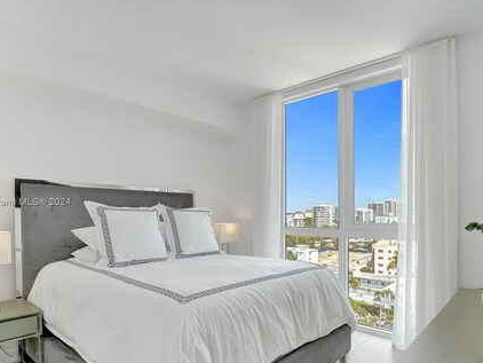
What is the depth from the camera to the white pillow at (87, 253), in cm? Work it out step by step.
Edges: (71, 253), (100, 259)
Real size parallel to the image plane ≈ 25.0 cm
Size in pixels = sqrt((100 - 71)^2 + (259 - 253)^2) = 30 px
Focal length ≈ 330 px
Depth = focal length * real size / size in pixels = 330 * 25.0 / 30 = 275.0 cm
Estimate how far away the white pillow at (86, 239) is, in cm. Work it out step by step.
Edges: (72, 233), (97, 234)
Real size parallel to the image plane ≈ 21.6 cm
Size in pixels = sqrt((97 - 72)^2 + (234 - 233)^2) = 25 px
Depth = focal length * real size / size in pixels = 330 * 21.6 / 25 = 285.1 cm
